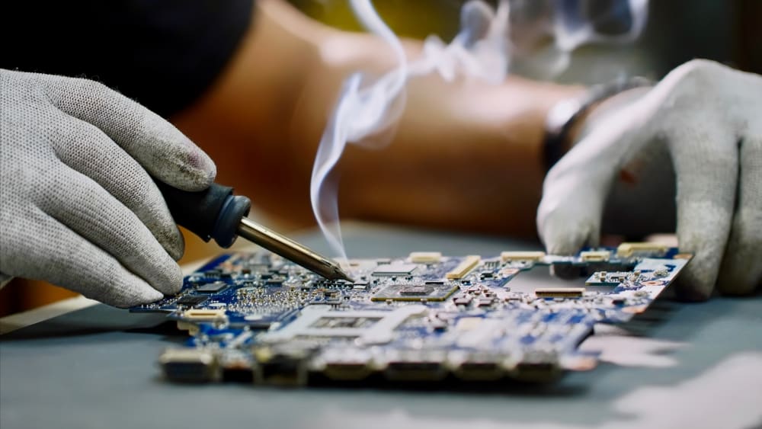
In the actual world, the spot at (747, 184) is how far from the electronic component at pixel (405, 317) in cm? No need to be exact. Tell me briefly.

21 centimetres

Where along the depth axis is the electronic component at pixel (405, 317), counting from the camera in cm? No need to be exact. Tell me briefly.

Roughly 50 centimetres.

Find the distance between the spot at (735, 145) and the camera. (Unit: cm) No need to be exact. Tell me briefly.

It's about 61 centimetres away.

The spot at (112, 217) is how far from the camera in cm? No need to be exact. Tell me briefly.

55 centimetres, roughly.

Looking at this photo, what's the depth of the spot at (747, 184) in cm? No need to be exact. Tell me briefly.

Approximately 60 centimetres.

